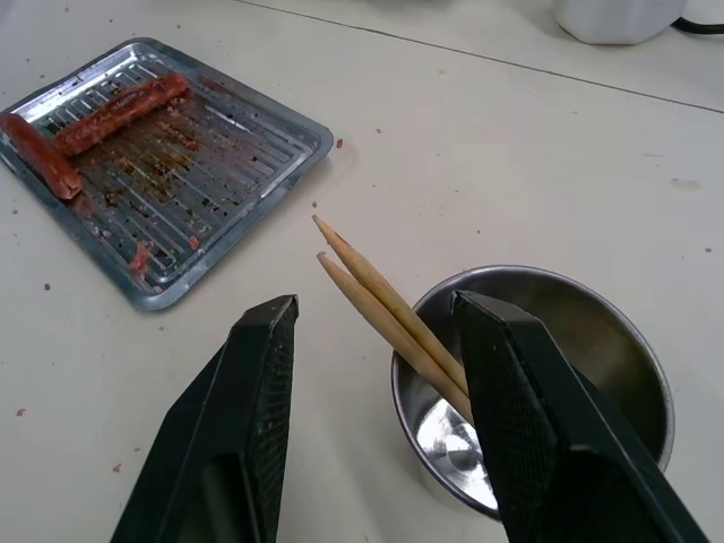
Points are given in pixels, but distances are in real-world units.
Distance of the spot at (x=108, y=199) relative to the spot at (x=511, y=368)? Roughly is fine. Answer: 11 inches
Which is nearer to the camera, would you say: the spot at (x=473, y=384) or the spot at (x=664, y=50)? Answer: the spot at (x=473, y=384)
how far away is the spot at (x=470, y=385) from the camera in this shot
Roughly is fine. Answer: 4 inches
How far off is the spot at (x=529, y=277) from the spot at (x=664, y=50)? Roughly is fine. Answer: 11 inches
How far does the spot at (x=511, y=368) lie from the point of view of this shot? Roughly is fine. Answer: 3 inches
